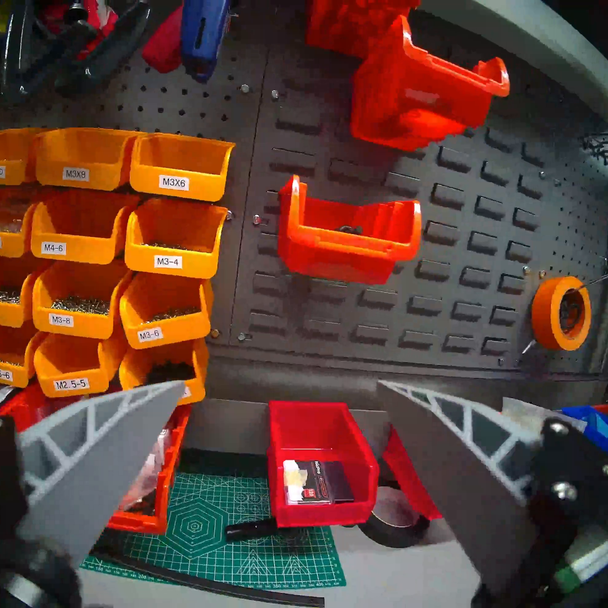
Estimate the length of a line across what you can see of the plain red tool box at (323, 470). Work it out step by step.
Real span ≈ 14.5 cm
Opposite edges: (322, 402), (324, 525)
Apparent span = sqrt((324 - 322)^2 + (525 - 402)^2) = 123 px
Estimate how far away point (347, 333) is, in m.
0.405
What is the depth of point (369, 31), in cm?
26.1
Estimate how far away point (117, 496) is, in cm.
7.1
